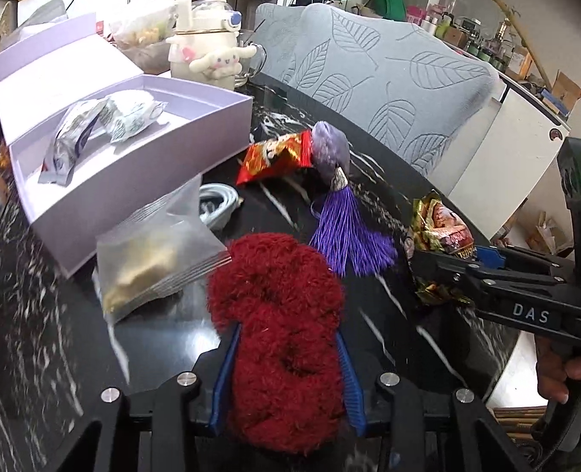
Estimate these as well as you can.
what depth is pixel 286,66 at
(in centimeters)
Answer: 52.7
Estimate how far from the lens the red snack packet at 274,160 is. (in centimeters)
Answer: 21.5
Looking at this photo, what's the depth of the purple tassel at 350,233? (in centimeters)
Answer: 19.8
